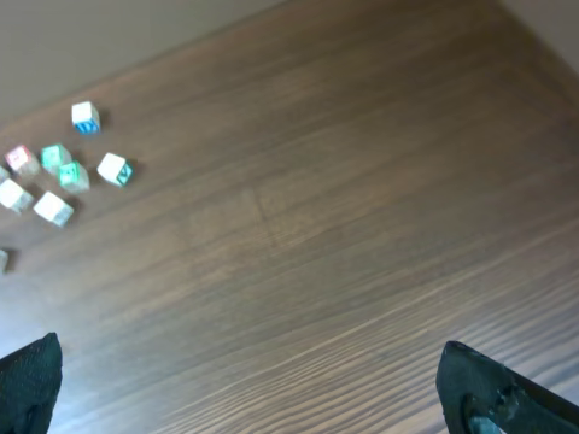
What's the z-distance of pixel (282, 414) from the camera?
roughly 42.9 cm
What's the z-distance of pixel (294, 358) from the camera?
roughly 44.9 cm
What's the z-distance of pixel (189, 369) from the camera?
roughly 44.4 cm
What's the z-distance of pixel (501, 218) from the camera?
roughly 51.0 cm
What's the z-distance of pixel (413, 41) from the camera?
roughly 61.8 cm
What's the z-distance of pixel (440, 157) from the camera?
roughly 54.2 cm
